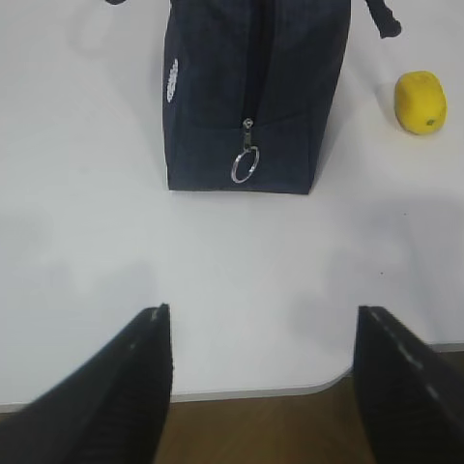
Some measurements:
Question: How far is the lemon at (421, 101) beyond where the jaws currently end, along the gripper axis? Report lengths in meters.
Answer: 0.373 m

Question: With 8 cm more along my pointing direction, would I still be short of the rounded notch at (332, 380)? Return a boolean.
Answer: True

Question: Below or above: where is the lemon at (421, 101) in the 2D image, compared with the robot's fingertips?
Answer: Above

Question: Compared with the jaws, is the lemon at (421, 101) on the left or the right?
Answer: Right

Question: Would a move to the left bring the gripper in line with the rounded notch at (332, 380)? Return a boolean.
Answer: False

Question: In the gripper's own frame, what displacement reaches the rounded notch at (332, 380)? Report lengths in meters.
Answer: Right 0.052 m; down 0.160 m; forward 0.177 m

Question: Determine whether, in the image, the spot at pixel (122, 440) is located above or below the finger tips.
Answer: Below

